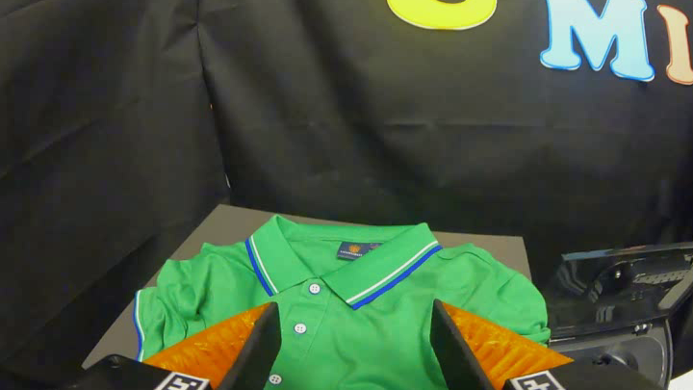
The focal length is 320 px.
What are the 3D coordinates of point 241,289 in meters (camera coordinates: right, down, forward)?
(-0.086, 0.088, 0.236)

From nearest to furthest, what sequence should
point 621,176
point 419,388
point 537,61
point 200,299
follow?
point 419,388 < point 200,299 < point 537,61 < point 621,176

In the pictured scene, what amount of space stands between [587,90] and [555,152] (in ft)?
0.730

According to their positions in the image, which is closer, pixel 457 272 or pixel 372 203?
pixel 457 272

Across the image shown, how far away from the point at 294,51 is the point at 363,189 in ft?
1.540

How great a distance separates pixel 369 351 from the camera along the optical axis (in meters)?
0.189

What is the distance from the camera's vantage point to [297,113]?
2.576 ft

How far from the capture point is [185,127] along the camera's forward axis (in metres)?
0.689

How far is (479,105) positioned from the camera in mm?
710

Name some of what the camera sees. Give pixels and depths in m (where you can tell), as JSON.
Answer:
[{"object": "green polo shirt", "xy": [354, 384], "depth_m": 0.166}, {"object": "grey board", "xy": [218, 221], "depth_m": 0.378}, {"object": "washing machine", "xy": [628, 326]}]

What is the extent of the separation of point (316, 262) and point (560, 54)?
31.23 inches

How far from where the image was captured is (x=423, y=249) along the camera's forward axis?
274 millimetres

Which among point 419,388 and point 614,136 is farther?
point 614,136

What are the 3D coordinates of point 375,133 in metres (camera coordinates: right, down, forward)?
(0.076, -0.184, 0.803)

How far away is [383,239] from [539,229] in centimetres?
76.9

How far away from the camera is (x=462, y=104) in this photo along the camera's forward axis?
0.720 meters

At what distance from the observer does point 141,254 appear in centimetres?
64.9

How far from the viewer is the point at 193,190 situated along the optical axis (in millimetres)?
754
